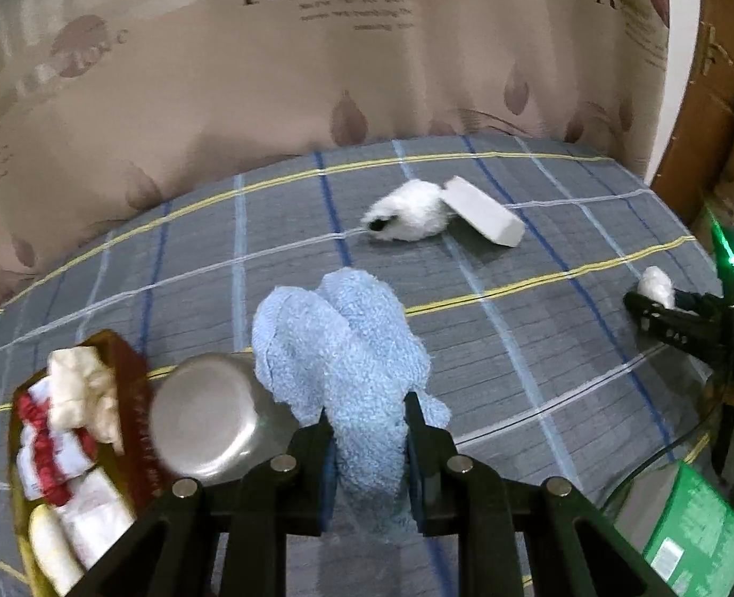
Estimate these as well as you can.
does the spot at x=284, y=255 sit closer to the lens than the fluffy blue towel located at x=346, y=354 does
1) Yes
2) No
2)

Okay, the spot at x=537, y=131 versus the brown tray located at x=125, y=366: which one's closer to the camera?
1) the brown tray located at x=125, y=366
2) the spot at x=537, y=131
1)

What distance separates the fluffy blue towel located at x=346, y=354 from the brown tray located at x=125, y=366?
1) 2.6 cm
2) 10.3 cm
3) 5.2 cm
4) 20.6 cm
4)

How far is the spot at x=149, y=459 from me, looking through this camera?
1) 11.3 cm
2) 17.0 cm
2)

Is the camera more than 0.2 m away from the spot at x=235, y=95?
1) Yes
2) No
1)

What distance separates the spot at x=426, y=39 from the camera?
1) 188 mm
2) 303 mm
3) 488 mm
2)

